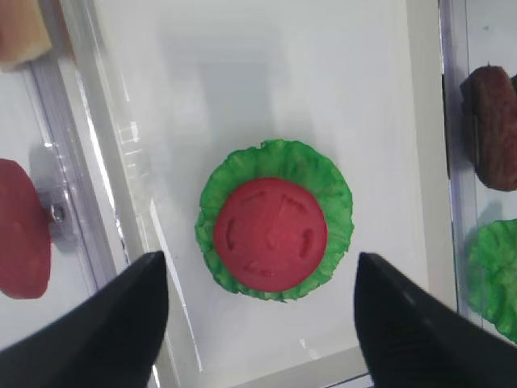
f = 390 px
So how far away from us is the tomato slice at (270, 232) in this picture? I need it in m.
0.284 m from the camera.

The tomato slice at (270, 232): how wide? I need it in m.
I'd put it at 0.081 m.

